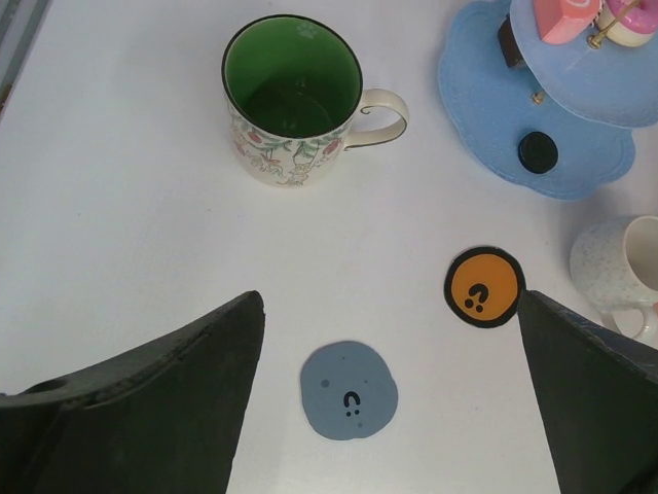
1. From the wrist camera's view, which side of the cream mug @ (628, 278) faces toward the gripper: left or right?
Left.
2. If the arm swaps the places of the green mug @ (292, 77) and the cream mug @ (628, 278), which way does the cream mug @ (628, 278) travel in the image, right or left?
Left.
3. Which border of the frame, right or left, lies nearest the orange coaster @ (485, 285)?
Right.
4. If the photo is cropped starting at the upper edge, would the cream mug @ (628, 278) be removed before the green mug @ (292, 77)?
No.
